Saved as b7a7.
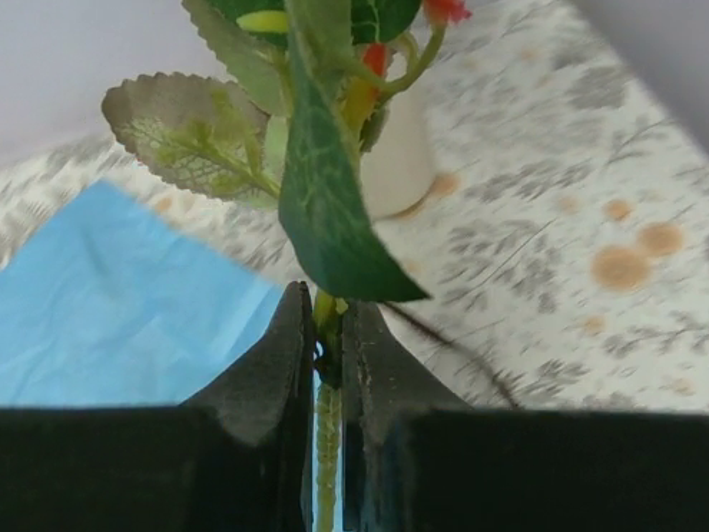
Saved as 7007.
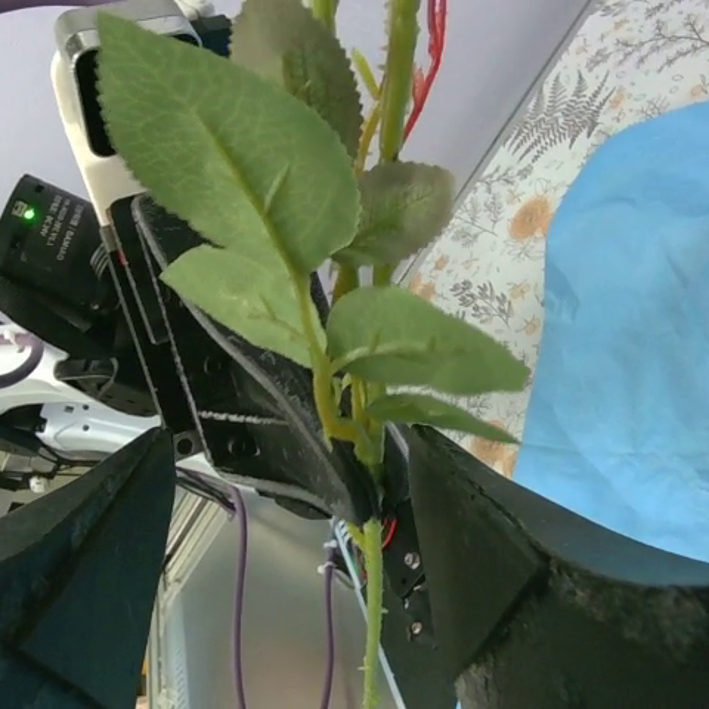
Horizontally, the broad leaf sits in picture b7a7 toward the left.
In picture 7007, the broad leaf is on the left.
